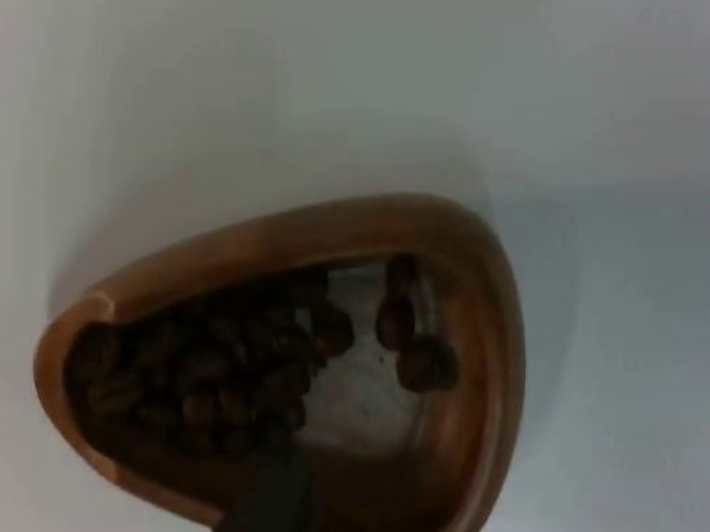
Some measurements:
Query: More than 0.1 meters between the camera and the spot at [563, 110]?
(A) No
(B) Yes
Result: B
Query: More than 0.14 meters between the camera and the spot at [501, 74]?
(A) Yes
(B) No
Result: A
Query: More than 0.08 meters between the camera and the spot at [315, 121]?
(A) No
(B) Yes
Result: B
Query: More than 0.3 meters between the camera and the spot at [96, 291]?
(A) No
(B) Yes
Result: A
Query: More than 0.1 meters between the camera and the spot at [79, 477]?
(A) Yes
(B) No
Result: A
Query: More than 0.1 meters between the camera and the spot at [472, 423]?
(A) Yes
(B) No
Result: A
